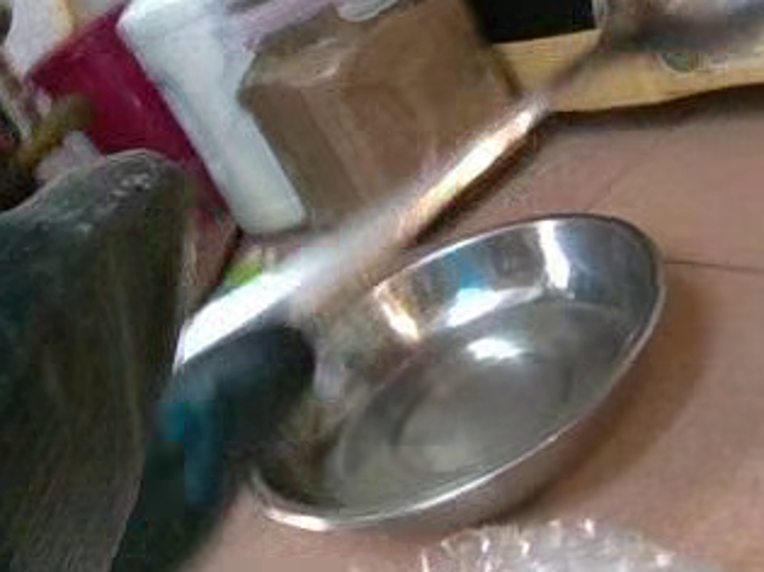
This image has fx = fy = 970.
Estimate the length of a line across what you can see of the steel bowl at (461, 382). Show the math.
Real size: about 15.5 cm
Edges: (284, 522), (647, 238)
Size in pixels = sqrt((647 - 284)^2 + (522 - 238)^2) = 461 px
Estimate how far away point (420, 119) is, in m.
0.50
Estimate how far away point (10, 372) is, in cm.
6.3
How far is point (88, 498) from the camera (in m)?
0.07
